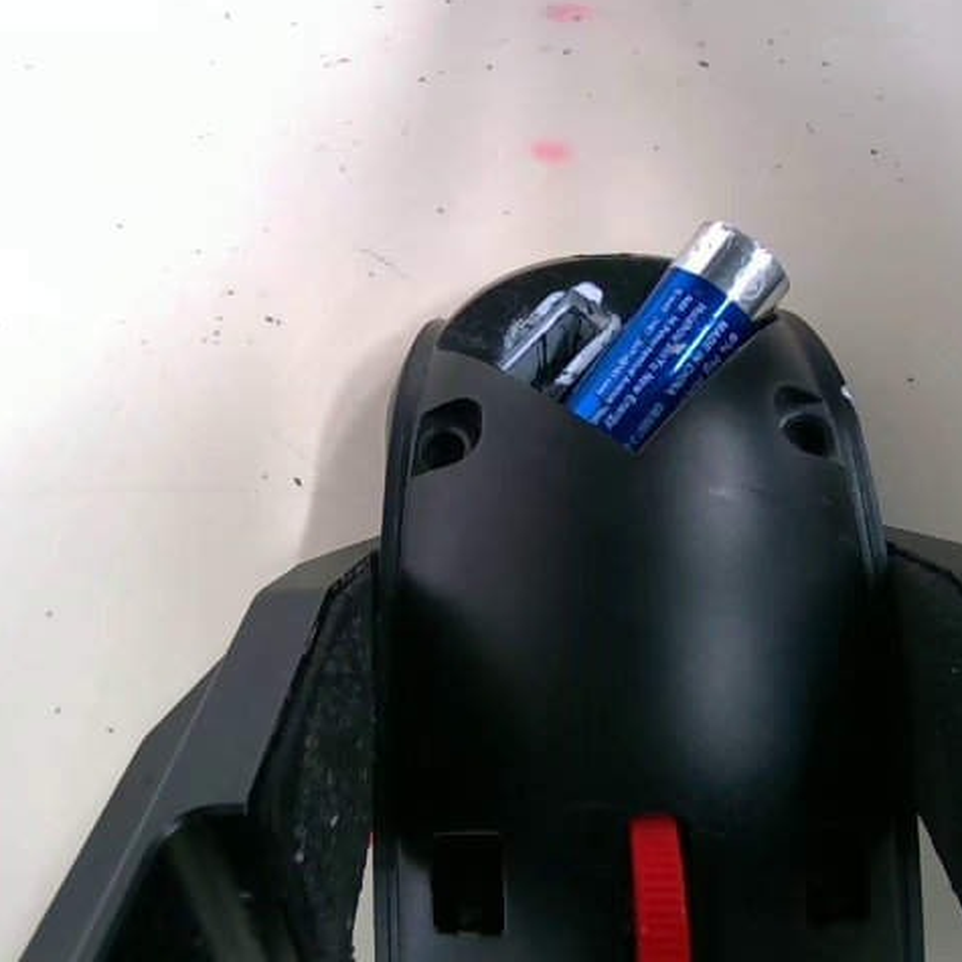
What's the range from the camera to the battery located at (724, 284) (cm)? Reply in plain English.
In this image, the depth of the battery located at (724, 284) is roughly 9.2 cm.

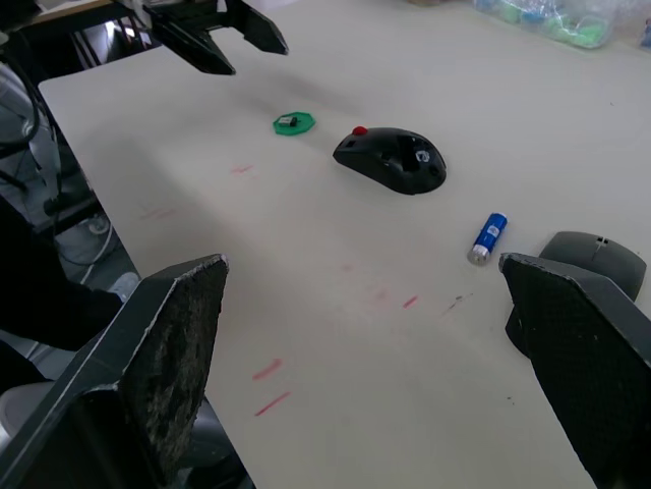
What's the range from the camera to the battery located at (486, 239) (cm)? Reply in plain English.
In this image, the depth of the battery located at (486, 239) is roughly 27.4 cm.

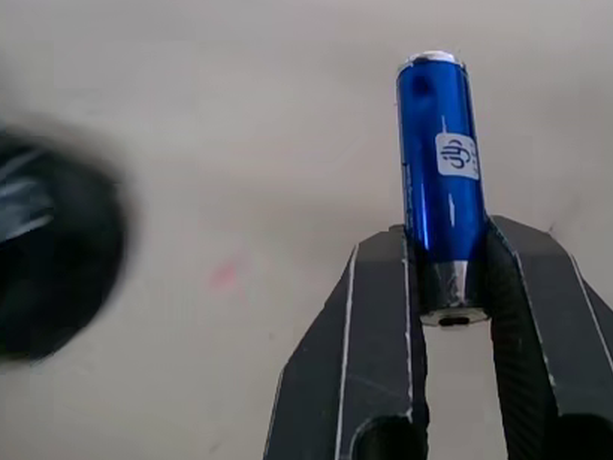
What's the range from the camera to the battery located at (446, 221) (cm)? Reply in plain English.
In this image, the depth of the battery located at (446, 221) is roughly 9.3 cm.

